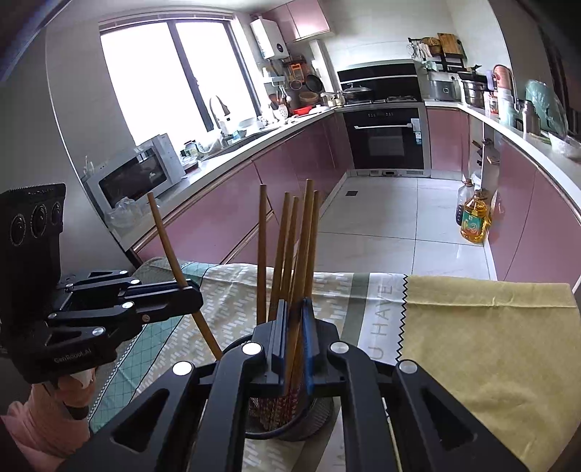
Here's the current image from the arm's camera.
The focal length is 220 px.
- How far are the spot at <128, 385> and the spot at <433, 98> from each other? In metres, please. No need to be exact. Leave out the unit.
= 2.67
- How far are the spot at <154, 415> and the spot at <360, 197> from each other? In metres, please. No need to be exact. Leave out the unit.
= 2.05
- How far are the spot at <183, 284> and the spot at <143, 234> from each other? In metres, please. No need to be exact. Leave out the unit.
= 0.65
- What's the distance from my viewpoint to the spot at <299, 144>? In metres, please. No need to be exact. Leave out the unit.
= 1.42
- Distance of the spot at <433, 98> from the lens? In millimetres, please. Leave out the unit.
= 1455
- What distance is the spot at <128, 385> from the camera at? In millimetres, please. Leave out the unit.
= 251
